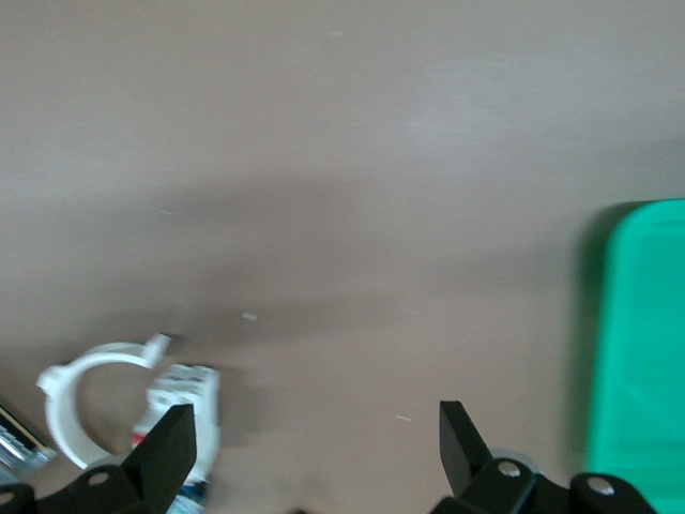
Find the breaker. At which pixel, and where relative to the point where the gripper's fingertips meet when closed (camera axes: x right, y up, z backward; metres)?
(208, 426), offset (-0.100, -0.076, -0.168)

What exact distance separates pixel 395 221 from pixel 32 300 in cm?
30.1

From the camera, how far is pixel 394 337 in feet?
1.116

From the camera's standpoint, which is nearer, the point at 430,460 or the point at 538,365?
the point at 538,365

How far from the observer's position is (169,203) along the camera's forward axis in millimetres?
317

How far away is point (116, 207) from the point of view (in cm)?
31.8

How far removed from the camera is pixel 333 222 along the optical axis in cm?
31.9

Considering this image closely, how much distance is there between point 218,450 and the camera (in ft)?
1.202

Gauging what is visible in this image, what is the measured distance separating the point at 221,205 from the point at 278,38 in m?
0.127

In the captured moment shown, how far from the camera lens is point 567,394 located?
1.145 feet

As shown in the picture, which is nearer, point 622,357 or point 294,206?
point 294,206

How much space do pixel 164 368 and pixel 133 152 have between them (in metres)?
0.178

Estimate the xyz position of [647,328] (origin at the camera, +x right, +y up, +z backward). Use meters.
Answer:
(0.248, -0.057, -0.336)

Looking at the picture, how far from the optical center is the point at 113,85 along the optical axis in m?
0.298

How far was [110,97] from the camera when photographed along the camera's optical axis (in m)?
0.300

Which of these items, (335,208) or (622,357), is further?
(622,357)

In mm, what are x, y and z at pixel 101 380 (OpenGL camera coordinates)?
(-208, -104, -351)

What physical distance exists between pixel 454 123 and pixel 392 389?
21.9 cm
